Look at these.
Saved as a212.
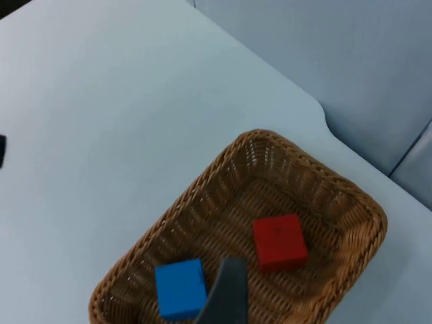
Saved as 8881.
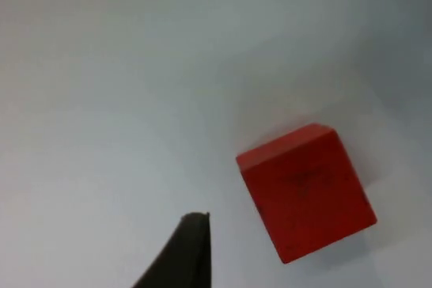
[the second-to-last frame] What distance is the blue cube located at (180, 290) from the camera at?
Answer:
418 mm, roughly.
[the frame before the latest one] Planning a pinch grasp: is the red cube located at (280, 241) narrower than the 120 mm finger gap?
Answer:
yes
